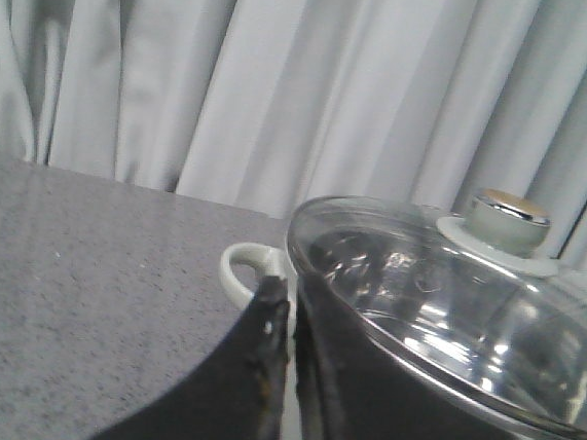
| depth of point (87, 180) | 62.0 cm |
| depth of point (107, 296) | 42.5 cm |
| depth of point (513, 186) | 77.4 cm |
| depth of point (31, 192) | 54.5 cm |
